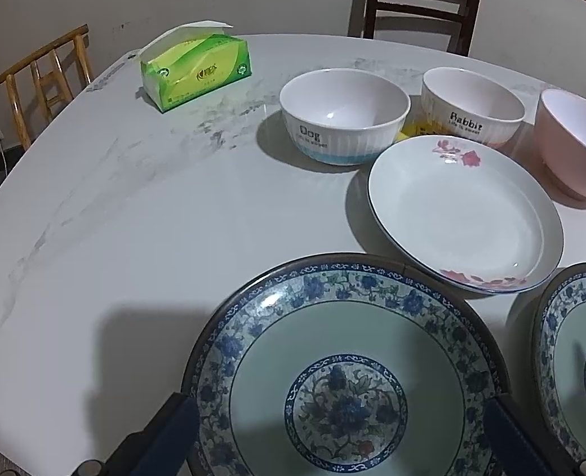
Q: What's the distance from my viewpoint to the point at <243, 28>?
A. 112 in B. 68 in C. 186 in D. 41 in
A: D
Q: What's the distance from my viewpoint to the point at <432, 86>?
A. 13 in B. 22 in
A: A
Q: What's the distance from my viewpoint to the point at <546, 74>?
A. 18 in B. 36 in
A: B
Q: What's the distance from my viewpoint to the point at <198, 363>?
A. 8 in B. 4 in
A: A
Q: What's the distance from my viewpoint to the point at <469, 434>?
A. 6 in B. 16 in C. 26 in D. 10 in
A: A
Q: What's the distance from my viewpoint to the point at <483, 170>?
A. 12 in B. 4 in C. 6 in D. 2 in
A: A
